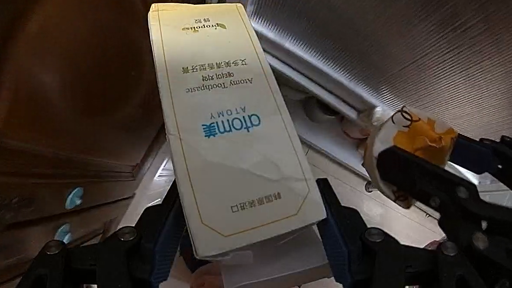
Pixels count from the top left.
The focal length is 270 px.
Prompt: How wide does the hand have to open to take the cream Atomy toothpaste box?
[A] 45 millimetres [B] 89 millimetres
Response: A

